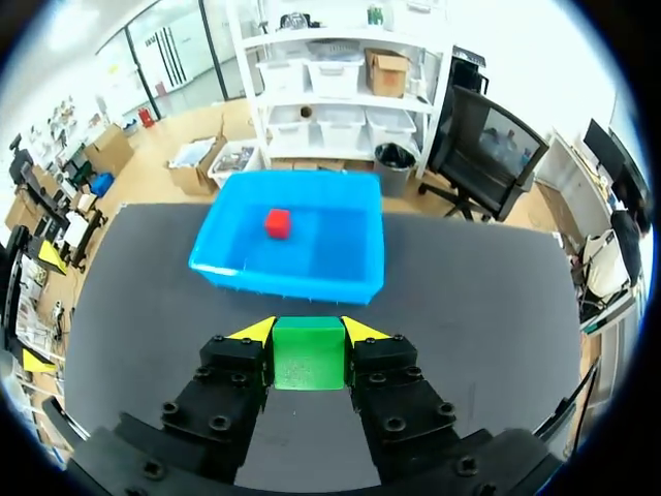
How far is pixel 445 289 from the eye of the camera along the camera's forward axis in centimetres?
26.3

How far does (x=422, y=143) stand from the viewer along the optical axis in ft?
4.254

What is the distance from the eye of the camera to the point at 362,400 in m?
0.061

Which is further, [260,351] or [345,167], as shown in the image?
[345,167]

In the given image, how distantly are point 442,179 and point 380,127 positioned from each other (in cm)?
64.0

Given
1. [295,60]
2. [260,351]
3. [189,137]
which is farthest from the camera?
[189,137]

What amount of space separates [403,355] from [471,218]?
4.354 ft

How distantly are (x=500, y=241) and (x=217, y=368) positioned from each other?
1.440 feet

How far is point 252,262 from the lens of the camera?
0.998 feet

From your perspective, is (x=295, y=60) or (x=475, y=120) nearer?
(x=475, y=120)

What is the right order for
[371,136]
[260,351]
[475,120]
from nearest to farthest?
[260,351] < [475,120] < [371,136]

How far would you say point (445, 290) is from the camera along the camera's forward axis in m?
0.262

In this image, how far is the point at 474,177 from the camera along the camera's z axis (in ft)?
2.623

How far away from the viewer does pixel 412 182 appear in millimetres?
1382

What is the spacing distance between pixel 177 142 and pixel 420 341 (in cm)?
277.6

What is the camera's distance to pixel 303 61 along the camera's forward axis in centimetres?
87.6

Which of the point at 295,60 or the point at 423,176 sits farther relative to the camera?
the point at 423,176

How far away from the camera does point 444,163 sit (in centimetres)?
90.7

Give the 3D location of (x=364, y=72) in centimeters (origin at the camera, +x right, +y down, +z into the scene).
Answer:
(28.4, -103.1, 102.4)

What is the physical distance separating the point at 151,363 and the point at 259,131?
1408mm

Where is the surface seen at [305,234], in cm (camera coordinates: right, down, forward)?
(-1.9, -1.0, 32.5)

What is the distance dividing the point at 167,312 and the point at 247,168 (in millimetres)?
1203

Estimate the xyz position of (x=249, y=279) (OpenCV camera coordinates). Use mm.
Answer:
(-72, 41, 222)
